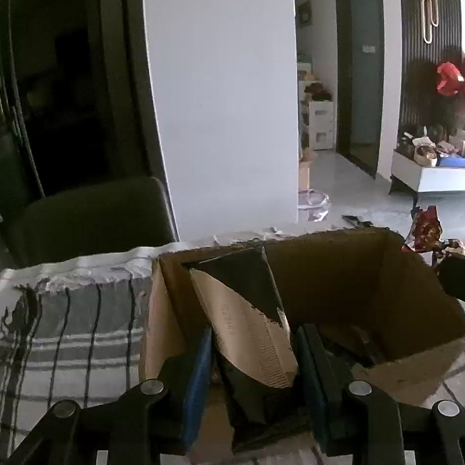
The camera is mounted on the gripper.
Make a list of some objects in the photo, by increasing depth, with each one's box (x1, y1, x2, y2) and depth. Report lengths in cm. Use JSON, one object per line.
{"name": "red foil snack package", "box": [402, 205, 442, 253], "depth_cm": 12.4}
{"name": "dark chair", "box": [8, 177, 177, 266], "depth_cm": 57.0}
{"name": "red balloon", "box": [437, 62, 465, 96], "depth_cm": 167.3}
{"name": "cardboard box", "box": [298, 148, 316, 190], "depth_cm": 175.2}
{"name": "white storage drawer", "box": [302, 101, 334, 121], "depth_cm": 306.7}
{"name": "white storage drawer", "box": [308, 128, 334, 150], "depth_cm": 327.6}

